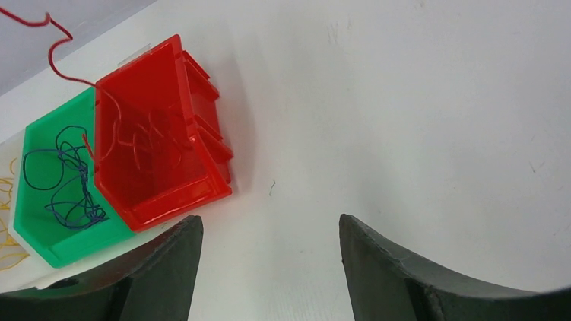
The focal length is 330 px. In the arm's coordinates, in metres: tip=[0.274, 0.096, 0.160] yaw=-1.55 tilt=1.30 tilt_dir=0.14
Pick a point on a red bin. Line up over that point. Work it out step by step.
Red bin: pixel (163, 155)
Going straight down, the gripper lands at: (345, 264)
Gap right in the image ≈ -0.212 m
Gap up in the image ≈ 0.145 m
Image right, in the arm's axes = (cos(yaw), sin(yaw)) = (cos(-1.55), sin(-1.55)) = (0.021, -1.000)
Image up, in the arm's axes = (-sin(yaw), cos(yaw)) = (1.000, 0.021)
Move = gap right * image right + gap up * image up = -0.212 * (0.021, -1.000) + 0.145 * (1.000, 0.021) = (0.141, 0.215) m
New position = tip + move = (0.274, 0.096) + (0.141, 0.215) = (0.415, 0.311) m
Distance to move = sqrt(0.141^2 + 0.215^2) = 0.257 m
Lined up before moving (within 0.02 m)? 0.257 >= 0.02, so no
